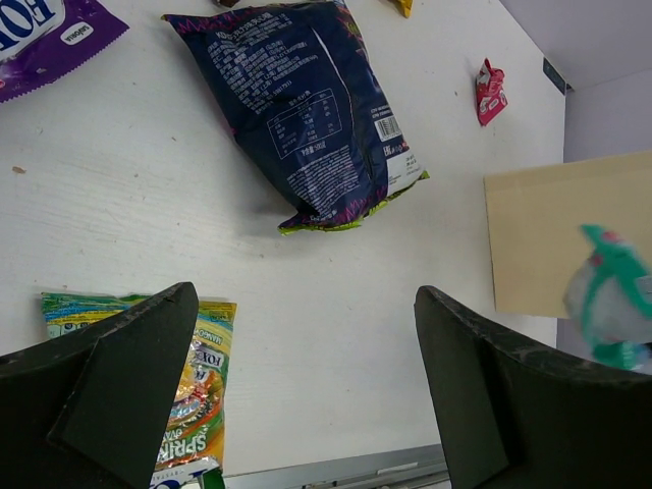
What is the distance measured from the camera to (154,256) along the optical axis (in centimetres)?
30.3

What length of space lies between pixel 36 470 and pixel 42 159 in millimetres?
251

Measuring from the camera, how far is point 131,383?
100mm

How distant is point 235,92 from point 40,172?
0.146 metres

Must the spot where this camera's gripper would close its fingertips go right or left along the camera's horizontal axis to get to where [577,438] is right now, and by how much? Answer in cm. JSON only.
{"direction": "right", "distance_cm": 4.3}

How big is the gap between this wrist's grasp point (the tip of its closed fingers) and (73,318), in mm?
184

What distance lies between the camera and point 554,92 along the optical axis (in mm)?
796

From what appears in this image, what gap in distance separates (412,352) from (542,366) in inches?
17.21

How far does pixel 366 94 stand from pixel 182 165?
166mm

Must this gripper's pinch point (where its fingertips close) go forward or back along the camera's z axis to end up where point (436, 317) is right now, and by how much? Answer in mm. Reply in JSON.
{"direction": "back", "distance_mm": 28}

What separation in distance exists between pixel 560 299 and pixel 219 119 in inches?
20.34

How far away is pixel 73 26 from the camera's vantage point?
26.3 centimetres

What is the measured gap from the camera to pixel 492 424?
8.2 cm

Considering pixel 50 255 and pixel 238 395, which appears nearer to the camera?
pixel 50 255

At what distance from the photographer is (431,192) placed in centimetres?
52.5

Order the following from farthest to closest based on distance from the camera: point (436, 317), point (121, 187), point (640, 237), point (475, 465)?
point (640, 237) → point (121, 187) → point (436, 317) → point (475, 465)

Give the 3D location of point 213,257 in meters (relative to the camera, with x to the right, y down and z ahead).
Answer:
(-0.087, 0.007, 0.333)

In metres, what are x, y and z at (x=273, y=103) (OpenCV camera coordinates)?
(-0.035, -0.113, 0.312)

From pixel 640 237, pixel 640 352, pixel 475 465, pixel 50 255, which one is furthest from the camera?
pixel 640 237

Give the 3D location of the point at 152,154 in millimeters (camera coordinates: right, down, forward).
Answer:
(-127, -72, 305)

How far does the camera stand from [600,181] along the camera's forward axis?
485 mm

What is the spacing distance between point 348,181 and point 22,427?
306mm

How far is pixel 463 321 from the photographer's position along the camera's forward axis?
4.05 inches

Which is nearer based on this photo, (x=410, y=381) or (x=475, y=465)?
(x=475, y=465)

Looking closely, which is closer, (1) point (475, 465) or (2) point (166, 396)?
(1) point (475, 465)

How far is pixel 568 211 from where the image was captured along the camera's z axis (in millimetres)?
514

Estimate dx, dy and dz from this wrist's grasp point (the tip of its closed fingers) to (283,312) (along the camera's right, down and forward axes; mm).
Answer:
(-27, 43, 226)
